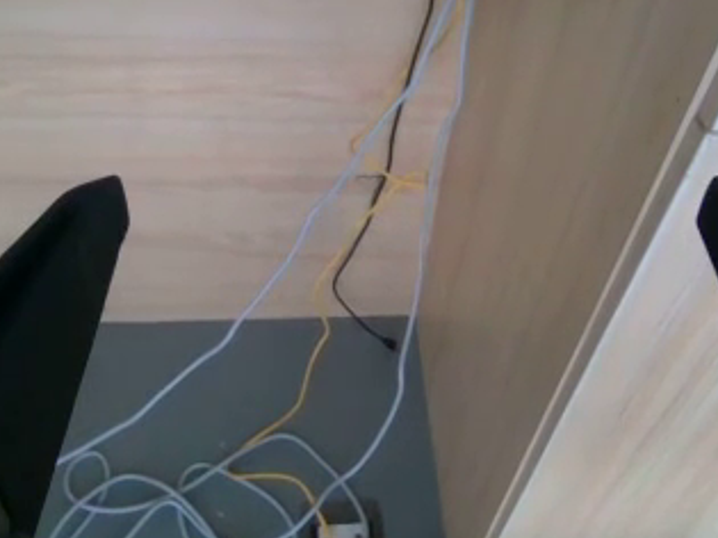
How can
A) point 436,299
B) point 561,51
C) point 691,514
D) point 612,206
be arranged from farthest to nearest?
point 436,299
point 691,514
point 561,51
point 612,206

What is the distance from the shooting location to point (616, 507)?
2.535 ft

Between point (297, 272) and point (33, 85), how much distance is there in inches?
18.90

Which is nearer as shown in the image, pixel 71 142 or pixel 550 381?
pixel 550 381

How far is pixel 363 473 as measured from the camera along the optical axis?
3.810ft

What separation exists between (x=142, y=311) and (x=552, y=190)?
846 mm

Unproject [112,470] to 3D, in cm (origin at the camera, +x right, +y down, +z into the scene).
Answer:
(-36.4, 30.1, 115.8)

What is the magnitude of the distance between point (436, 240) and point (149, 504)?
1.849 ft

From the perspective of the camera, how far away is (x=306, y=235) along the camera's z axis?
1.173 m

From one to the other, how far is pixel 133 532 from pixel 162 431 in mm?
151

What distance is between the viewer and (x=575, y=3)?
22.79 inches

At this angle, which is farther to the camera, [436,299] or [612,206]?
[436,299]

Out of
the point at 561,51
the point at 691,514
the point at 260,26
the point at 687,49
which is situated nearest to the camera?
the point at 687,49

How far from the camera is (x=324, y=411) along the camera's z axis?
3.993 ft

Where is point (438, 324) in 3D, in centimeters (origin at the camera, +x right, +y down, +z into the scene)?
(11.8, 8.2, 111.1)

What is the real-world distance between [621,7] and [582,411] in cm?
31.6

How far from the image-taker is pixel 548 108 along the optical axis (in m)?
0.646

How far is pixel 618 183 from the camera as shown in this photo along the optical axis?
0.511m

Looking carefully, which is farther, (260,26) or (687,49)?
(260,26)

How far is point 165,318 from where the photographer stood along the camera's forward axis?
130.7 centimetres

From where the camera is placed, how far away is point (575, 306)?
593 mm

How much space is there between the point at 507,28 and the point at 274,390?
70.6 cm

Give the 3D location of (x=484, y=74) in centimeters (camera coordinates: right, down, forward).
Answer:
(14.0, -21.4, 83.7)
